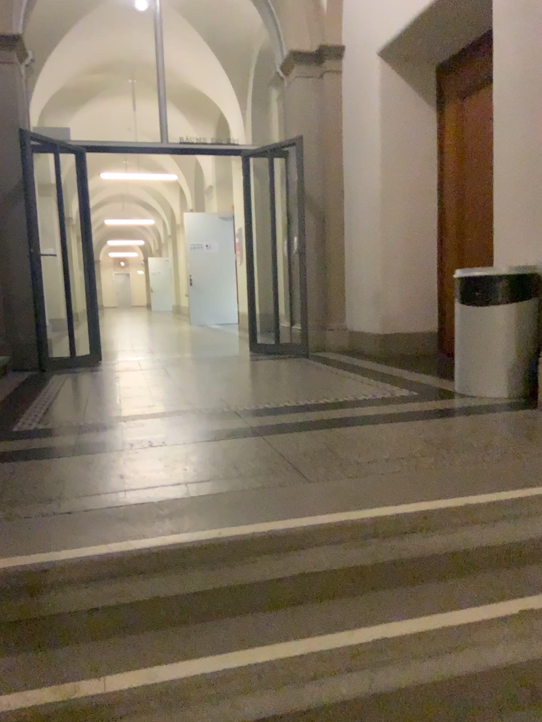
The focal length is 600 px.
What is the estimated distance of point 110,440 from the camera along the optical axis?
8.61 feet

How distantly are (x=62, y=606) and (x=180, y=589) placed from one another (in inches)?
11.6

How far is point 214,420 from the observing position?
9.64ft

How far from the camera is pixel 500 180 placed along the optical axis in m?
3.63

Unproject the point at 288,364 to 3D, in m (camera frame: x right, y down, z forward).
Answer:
(0.15, 0.09, 4.80)

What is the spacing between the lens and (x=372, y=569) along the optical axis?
168cm

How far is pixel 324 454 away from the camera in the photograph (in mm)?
2287

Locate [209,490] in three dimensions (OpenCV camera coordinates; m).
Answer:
(-0.19, 0.44, 1.90)

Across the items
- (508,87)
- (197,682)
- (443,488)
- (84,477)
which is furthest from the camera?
(508,87)

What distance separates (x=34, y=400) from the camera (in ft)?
12.2

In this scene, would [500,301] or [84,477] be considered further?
[500,301]

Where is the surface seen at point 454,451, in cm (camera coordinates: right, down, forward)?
(70, 37, 226)

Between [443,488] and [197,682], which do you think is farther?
[443,488]

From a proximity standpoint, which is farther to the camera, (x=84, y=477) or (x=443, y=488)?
(x=84, y=477)

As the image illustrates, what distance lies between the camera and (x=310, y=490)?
187cm

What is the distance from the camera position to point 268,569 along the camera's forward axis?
1.62 m

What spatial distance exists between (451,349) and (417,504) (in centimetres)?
198

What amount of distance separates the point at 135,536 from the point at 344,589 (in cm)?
57

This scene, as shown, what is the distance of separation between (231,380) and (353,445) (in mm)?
1810

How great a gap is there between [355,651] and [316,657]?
0.36ft

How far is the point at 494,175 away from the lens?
3652 millimetres

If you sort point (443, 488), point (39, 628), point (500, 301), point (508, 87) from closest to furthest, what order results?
point (39, 628)
point (443, 488)
point (500, 301)
point (508, 87)

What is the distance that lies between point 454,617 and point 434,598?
0.30 ft
